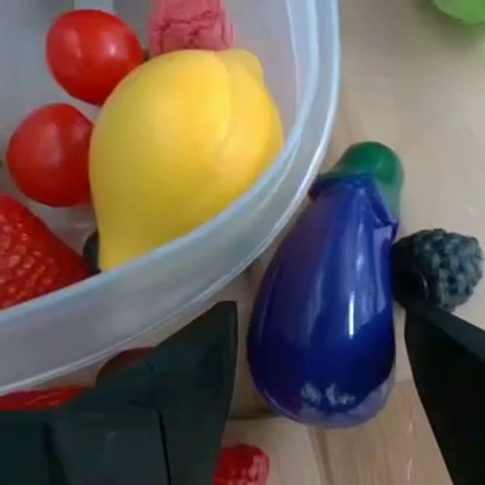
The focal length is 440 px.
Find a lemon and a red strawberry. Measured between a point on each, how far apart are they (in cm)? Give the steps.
Lemon: pixel (186, 143), depth ≈ 8.5 cm
Red strawberry: pixel (0, 262), depth ≈ 9.2 cm
Difference in the image plane ≈ 4.7 cm
Depth difference = 9.2 - 8.5 = 0.7 cm
Total distance = √(difference in the image plane² + depth difference²) = √(4.7² + 0.7²) = 4.8 cm
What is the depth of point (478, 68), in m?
0.145
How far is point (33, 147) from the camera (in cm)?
10.1
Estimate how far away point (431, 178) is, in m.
0.135
